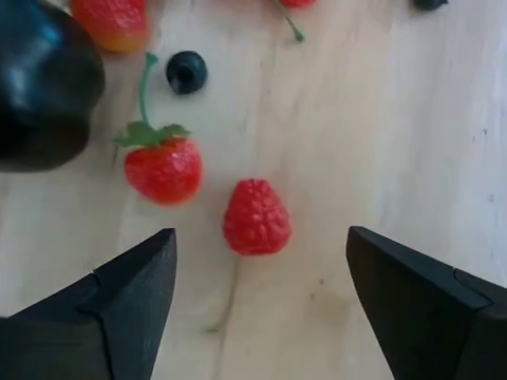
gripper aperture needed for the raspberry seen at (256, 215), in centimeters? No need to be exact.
2 cm
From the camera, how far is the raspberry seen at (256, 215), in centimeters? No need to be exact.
12 cm
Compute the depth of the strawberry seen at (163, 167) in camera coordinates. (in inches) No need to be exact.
5 in
